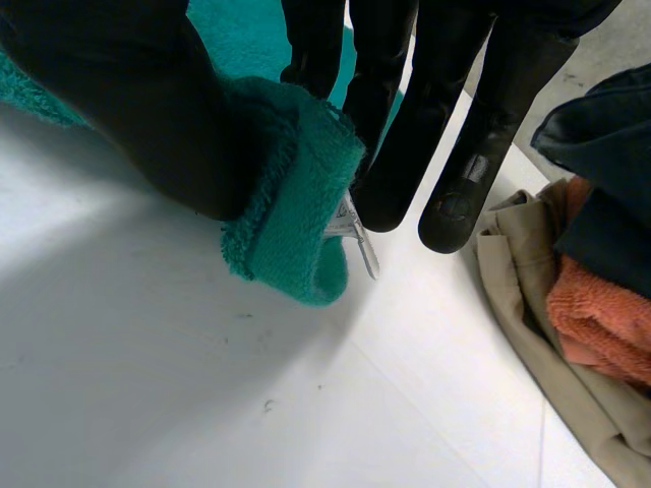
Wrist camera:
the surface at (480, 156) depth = 0.114 m.
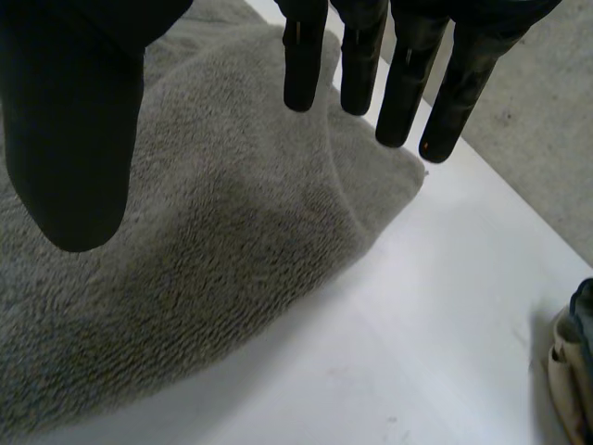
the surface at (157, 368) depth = 0.164 m.
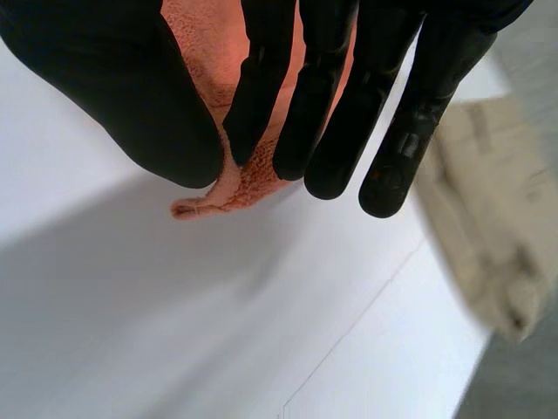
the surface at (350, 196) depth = 0.304 m.
